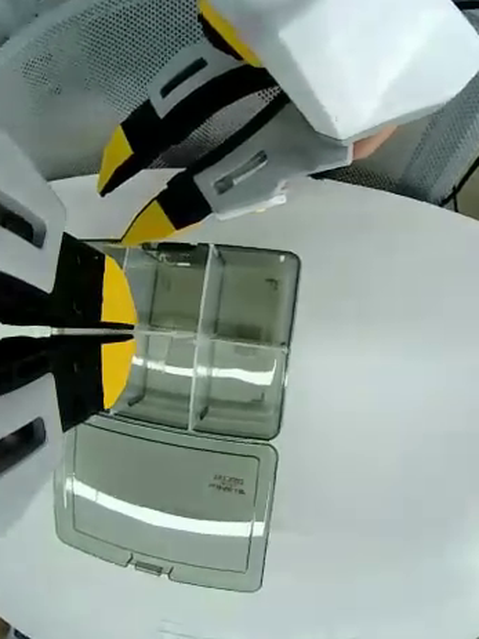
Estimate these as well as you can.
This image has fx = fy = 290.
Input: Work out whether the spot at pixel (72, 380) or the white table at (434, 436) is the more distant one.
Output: white table at (434, 436)
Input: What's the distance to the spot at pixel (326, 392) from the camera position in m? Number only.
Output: 0.211
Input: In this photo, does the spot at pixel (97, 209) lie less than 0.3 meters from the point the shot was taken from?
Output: yes
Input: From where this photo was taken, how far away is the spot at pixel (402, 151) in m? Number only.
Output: 0.186
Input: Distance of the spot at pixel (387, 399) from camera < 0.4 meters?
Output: yes
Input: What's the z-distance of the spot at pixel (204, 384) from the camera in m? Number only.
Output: 0.205
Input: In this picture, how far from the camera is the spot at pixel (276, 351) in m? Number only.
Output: 0.212
